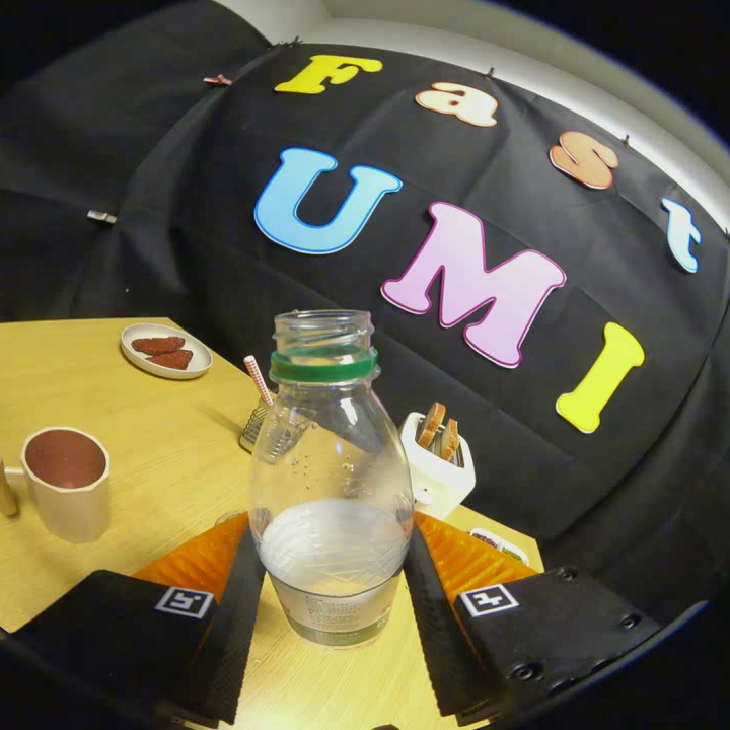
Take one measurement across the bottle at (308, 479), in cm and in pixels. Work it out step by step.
Physical size ≈ 5.2 cm
Opposite edges: (249, 479), (409, 479)
Size in pixels = 409 − 249 = 160 px
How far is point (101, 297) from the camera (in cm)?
85.4
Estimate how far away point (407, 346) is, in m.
0.694
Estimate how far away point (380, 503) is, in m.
0.097
